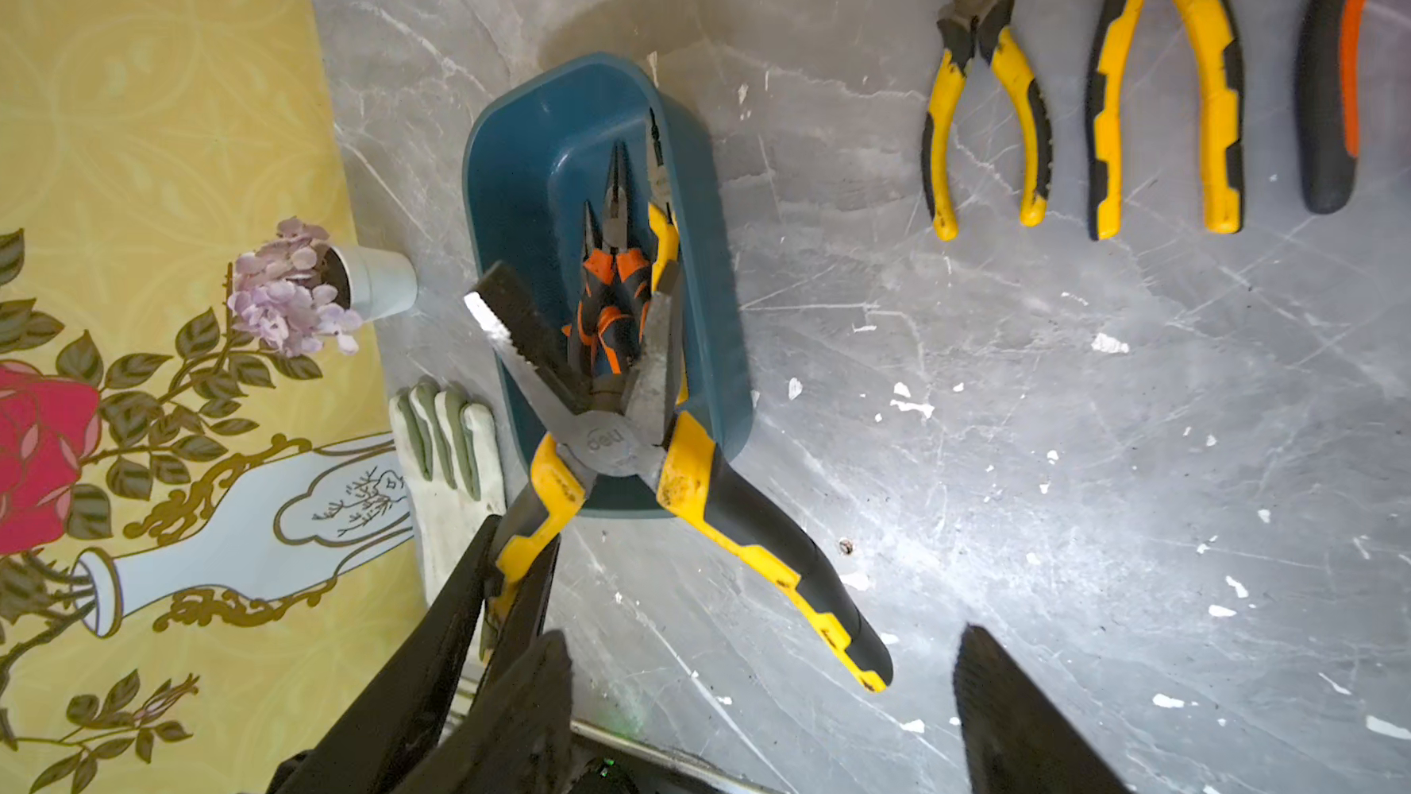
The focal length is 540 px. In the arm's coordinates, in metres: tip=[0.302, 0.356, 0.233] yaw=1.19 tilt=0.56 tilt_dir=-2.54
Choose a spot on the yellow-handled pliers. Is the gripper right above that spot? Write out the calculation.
Yellow-handled pliers: pixel (977, 18)
Where the gripper would land: (947, 388)
Error right in the picture ≈ 0.005 m
Error up in the picture ≈ 0.169 m
Picture right, in the arm's axes = (cos(yaw), sin(yaw)) = (cos(1.19), sin(1.19)) = (0.372, 0.928)
Picture up, in the arm's axes = (-sin(yaw), cos(yaw)) = (-0.928, 0.372)
Move = error right · picture right + error up · picture up = 0.005 · (0.372, 0.928) + 0.169 · (-0.928, 0.372) = (-0.155, 0.068) m
New position = tip + move = (0.302, 0.356) + (-0.155, 0.068) = (0.147, 0.424) m
Length of the move = √((-0.155)² + 0.068²) = 0.169 m
Lined up (within 0.02 m)? 0.169 ≥ 0.02, so no
